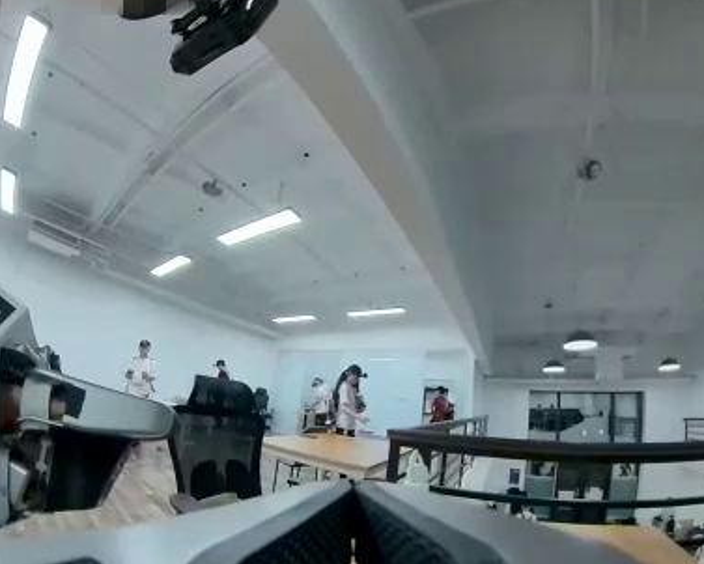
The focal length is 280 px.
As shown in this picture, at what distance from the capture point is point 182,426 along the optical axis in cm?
97.6

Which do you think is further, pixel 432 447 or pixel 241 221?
pixel 241 221

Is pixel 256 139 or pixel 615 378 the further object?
pixel 615 378

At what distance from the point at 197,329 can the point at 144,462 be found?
3.18 meters

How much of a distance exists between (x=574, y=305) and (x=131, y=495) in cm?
681.9

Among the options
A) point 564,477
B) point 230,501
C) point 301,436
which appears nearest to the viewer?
point 230,501

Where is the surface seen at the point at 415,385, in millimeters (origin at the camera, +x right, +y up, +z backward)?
(1256, -2006, -5137)

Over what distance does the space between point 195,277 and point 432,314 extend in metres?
5.12

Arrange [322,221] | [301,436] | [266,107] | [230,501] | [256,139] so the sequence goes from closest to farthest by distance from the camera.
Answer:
[230,501]
[301,436]
[266,107]
[256,139]
[322,221]

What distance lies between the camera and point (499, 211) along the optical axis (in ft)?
10.49

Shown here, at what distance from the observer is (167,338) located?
16.139 feet

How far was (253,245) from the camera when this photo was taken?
493.4cm

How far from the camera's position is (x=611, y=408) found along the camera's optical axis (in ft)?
13.31

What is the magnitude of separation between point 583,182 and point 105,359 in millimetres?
7232

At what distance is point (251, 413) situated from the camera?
128.4cm

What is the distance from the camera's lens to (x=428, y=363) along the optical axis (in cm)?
534.9

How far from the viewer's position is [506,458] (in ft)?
2.85

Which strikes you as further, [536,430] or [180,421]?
[536,430]

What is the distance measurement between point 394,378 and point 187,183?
190.68 inches

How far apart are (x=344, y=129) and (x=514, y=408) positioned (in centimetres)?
614.9

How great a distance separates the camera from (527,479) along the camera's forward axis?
5.33 meters

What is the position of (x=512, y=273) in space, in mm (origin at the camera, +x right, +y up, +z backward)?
(2552, 210, -4163)

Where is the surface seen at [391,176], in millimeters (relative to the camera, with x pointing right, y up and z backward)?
(187, 520, -1368)
